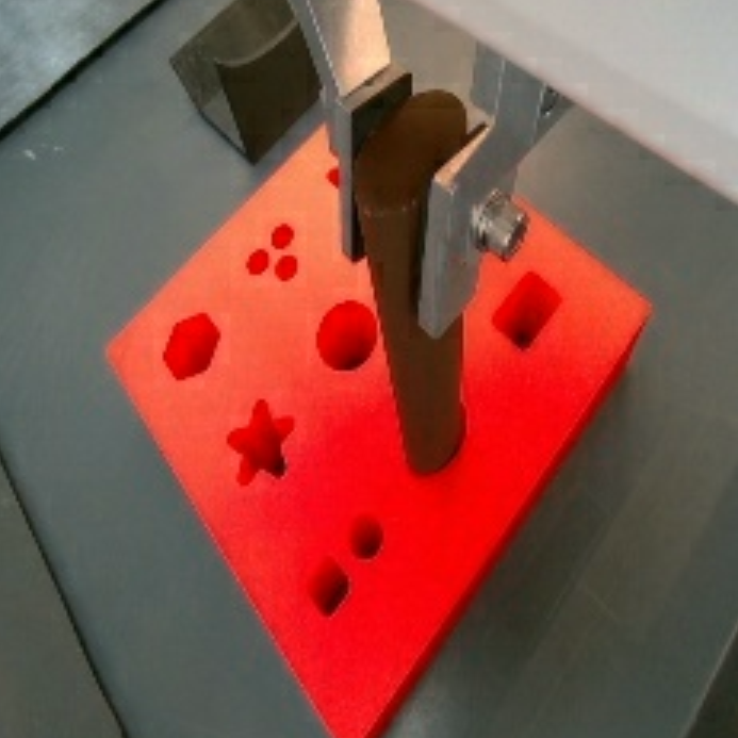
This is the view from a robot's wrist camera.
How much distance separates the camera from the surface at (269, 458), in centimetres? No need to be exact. 30 centimetres, roughly.
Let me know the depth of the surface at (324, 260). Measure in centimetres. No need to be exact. Maybe 31 centimetres.
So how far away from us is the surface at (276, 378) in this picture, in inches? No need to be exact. That's 11 inches.
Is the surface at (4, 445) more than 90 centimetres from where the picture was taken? Nope.
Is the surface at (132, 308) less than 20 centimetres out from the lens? Nope.
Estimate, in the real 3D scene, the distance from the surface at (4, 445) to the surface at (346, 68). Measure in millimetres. Around 357 millimetres.
